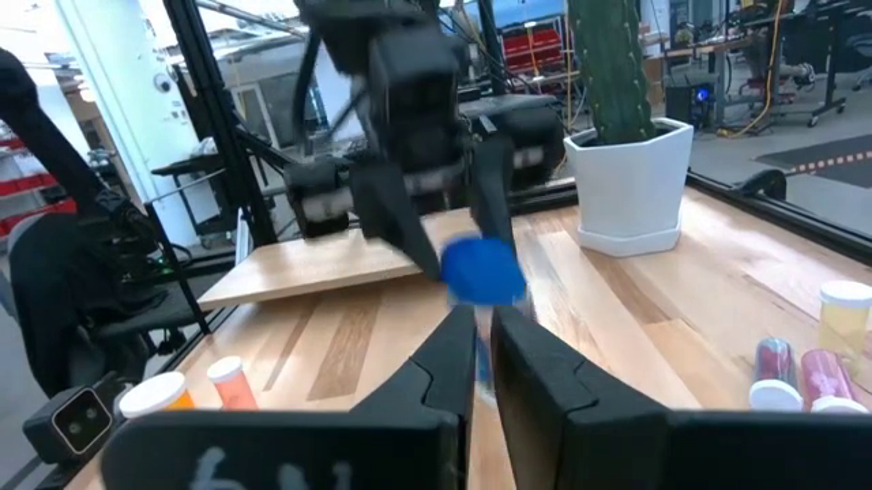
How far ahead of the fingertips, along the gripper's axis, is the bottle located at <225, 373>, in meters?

Approximately 0.213 m.

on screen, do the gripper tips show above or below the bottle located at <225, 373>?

In the image, the gripper tips are above the bottle located at <225, 373>.

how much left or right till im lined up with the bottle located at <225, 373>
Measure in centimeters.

Looks like 19.2 cm left.

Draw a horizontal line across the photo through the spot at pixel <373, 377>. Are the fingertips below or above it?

In the photo, the fingertips are above the spot at pixel <373, 377>.

